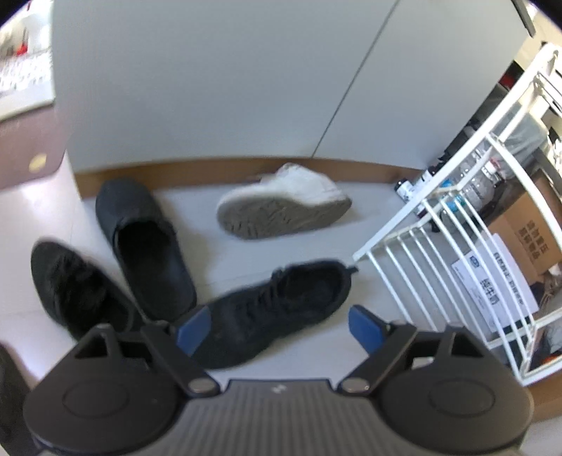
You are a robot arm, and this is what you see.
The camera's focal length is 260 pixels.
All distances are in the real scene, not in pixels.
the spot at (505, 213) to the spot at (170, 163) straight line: 98.4 cm
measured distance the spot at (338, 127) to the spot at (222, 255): 35.2 cm
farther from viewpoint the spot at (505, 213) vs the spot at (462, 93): the spot at (505, 213)
